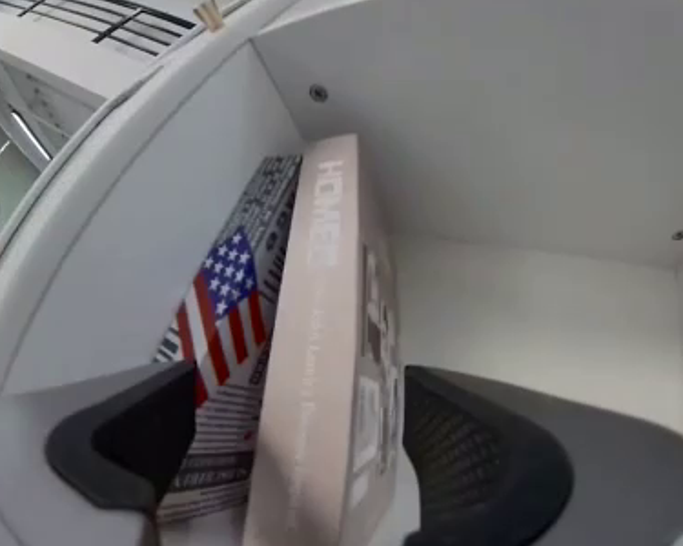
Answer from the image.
whether the pink book near (325, 374) is farther from the viewer than the flag book near (221, 301)
Answer yes or no.
=> no
For the log: distance between the pink book near (325, 374) and the surface at (468, 323)? Use a full sentence.
=> Measured point to point, the pink book near (325, 374) and the surface at (468, 323) are 199 millimeters apart.
How far is the surface at (478, 310) located from the flag book near (221, 301)? Use a full sentence.
=> distance from the surface at (478, 310) to the flag book near (221, 301) is roughly 232 millimeters
What is the direct line distance between the surface at (283, 483) and the surface at (417, 401)? Reply in plain English.
=> Straight-line distance, the surface at (283, 483) to the surface at (417, 401): 59 millimeters.
Which is further into the scene, the surface at (303, 368) or the surface at (536, 110)? Use a full sentence.
=> Between the surface at (303, 368) and the surface at (536, 110), the more distant from the lens is the surface at (536, 110).
need distance the surface at (536, 110) to the surface at (303, 368)
Use a full sentence.
=> The surface at (536, 110) and the surface at (303, 368) are 201 millimeters apart.
Range to the surface at (417, 401)? Use a full sentence.
=> By my estimate, the surface at (417, 401) is 87 millimeters from the camera.
For this image, determine the depth of the surface at (283, 483). Tell me briefly.
=> The camera depth at the surface at (283, 483) is 92 millimeters.
